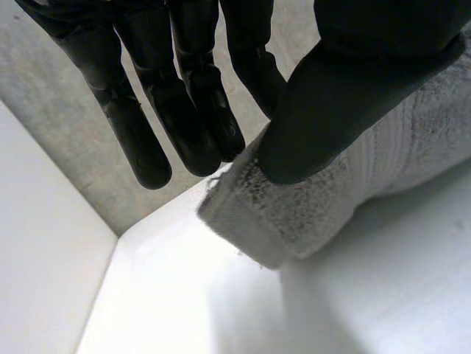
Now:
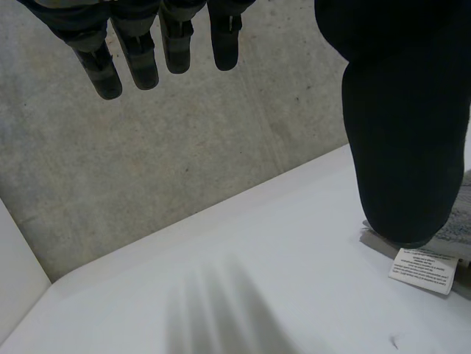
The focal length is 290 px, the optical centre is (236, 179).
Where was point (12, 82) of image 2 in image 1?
[43, 57]
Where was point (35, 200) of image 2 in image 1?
[88, 168]
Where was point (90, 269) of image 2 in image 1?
[149, 221]
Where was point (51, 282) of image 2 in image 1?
[118, 236]
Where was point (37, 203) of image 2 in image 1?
[90, 169]
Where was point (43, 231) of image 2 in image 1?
[101, 194]
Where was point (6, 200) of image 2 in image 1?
[64, 171]
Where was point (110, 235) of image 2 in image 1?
[159, 190]
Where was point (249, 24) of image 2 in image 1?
out of view
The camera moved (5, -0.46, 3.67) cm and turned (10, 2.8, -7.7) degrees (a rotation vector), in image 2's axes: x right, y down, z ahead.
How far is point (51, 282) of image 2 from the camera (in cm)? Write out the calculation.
In image 1: (118, 236)
Lens distortion: small
Corrected for the turn = (118, 236) rotated by (-10, -2.8, 7.7) degrees = (84, 274)
Disparity in x = 84 - 51 = 33 px
Pixels from centre = 84 - 236 = -152 px
Depth = (focal length * move right - pixels from centre * move ahead) / disparity = (290 * 5 - (-152) * 3.67) / 33 = (1450 - (-557.84)) / 33 = 2007.84 / 33 = 60.8 cm
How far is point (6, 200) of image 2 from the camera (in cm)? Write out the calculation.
In image 1: (64, 171)
Lens distortion: small
Corrected for the turn = (64, 171) rotated by (-10, -2.8, 7.7) degrees = (43, 197)
Disparity in x = 43 - 6 = 37 px
Pixels from centre = 43 - 236 = -193 px
Depth = (focal length * move right - pixels from centre * move ahead) / disparity = (290 * 5 - (-193) * 3.67) / 37 = (1450 - (-708.31)) / 37 = 2158.31 / 37 = 58.3 cm
